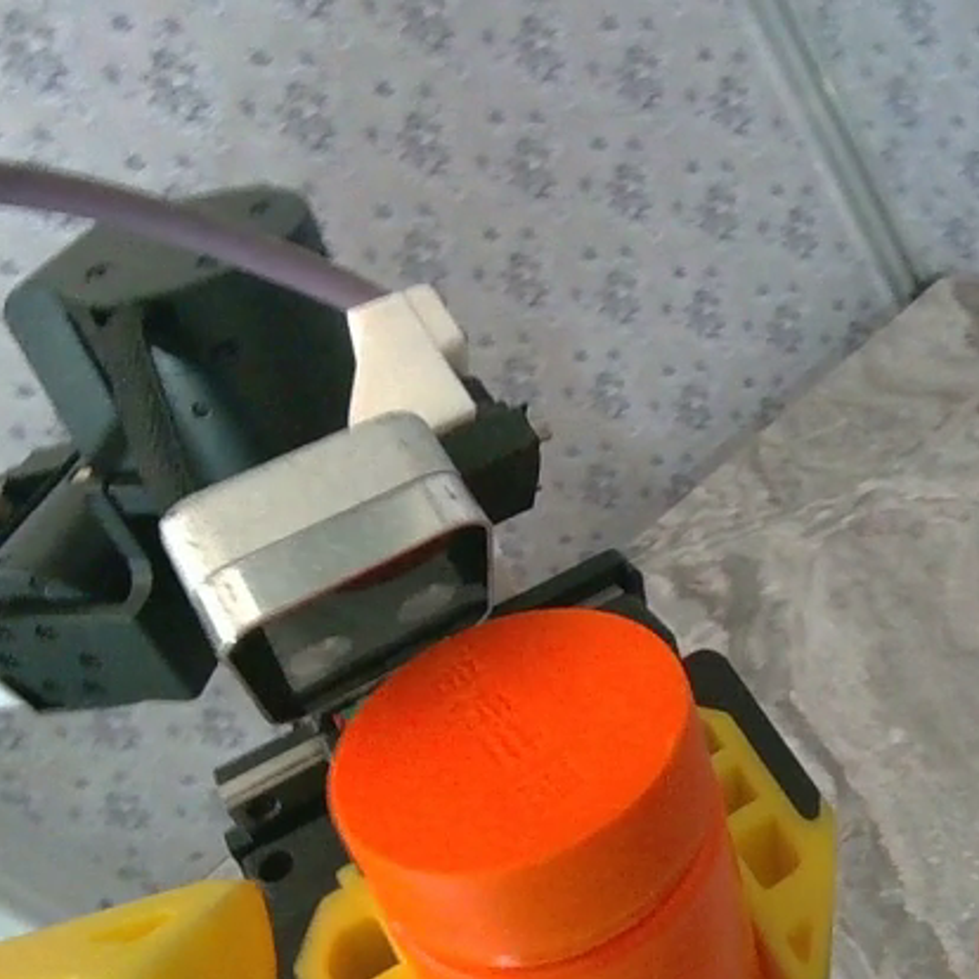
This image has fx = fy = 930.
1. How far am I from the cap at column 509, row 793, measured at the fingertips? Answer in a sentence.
The gap between the jaw tips and the cap at column 509, row 793 is about 2.3 centimeters.
